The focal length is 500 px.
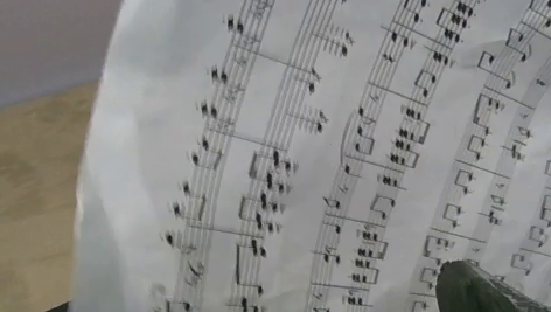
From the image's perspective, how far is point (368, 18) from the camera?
0.399 ft

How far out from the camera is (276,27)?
113 millimetres

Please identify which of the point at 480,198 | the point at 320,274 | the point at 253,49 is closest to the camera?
the point at 253,49

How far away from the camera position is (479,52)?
0.451 feet

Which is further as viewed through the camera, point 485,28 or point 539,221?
point 539,221

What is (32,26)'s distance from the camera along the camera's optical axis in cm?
62.9

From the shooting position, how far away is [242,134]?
0.114 meters

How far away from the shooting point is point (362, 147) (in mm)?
131

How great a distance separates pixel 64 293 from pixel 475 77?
1.382 ft

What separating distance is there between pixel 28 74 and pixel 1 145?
11.7 cm

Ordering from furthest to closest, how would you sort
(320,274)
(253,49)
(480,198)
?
(480,198), (320,274), (253,49)

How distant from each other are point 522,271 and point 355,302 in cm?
7.2

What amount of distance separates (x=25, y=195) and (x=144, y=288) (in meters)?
0.477

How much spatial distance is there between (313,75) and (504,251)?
3.83 inches

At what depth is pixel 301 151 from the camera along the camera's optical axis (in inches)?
4.82

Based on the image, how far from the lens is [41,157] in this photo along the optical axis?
56.9 cm

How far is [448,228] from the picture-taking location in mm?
151

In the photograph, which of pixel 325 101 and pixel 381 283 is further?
pixel 381 283

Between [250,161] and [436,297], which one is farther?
[436,297]

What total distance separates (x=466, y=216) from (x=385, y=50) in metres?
0.062

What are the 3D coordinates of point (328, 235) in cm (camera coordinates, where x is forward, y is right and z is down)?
(13.3, 1.4, 2.1)

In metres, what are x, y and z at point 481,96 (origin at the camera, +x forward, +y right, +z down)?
(0.143, 0.061, -0.018)

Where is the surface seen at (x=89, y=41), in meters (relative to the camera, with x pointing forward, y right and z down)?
(0.681, -0.236, -0.146)
